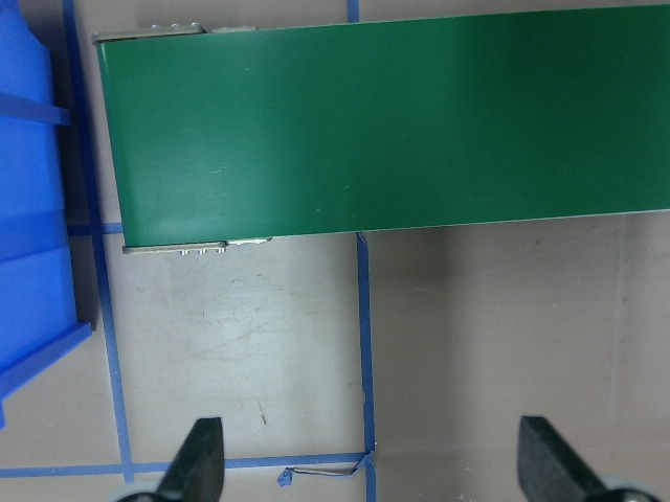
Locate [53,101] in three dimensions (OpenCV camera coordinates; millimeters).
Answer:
(-239, -124, 404)

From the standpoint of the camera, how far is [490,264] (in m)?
0.445

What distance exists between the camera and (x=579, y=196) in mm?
365

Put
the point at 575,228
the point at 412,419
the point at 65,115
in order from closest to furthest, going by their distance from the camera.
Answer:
1. the point at 65,115
2. the point at 575,228
3. the point at 412,419

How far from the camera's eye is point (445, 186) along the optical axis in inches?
14.28

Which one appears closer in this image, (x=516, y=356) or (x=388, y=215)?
(x=388, y=215)

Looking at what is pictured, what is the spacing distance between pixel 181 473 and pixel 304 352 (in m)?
0.346

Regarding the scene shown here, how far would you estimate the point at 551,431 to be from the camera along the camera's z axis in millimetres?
133

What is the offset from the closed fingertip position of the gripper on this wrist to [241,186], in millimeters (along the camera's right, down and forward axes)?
(-85, -106, 201)

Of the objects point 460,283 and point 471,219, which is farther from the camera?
point 460,283

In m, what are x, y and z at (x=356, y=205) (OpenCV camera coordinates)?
(0.013, -0.034, 0.364)

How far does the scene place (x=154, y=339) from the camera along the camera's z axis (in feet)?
1.484

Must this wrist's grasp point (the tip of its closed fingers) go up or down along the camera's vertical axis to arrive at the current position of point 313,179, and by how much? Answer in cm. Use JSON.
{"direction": "up", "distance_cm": 11.1}

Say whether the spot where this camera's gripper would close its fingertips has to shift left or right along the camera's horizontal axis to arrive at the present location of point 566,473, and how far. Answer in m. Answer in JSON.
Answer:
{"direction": "right", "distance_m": 0.042}

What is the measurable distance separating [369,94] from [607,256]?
0.271m

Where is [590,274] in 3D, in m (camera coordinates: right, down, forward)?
(0.233, 0.023, 0.448)

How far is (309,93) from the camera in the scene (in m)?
0.351

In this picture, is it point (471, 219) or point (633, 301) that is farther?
point (633, 301)

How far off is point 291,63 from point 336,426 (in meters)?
0.330

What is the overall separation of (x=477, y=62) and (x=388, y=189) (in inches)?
4.37

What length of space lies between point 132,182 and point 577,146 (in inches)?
13.07

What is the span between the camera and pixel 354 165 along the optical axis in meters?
0.360

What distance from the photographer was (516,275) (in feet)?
1.465

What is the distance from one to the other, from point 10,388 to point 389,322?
0.984 feet

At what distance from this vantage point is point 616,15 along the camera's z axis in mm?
345

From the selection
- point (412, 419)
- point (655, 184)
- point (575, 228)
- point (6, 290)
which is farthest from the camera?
point (412, 419)

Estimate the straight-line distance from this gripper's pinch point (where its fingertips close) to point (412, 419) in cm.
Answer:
33.2
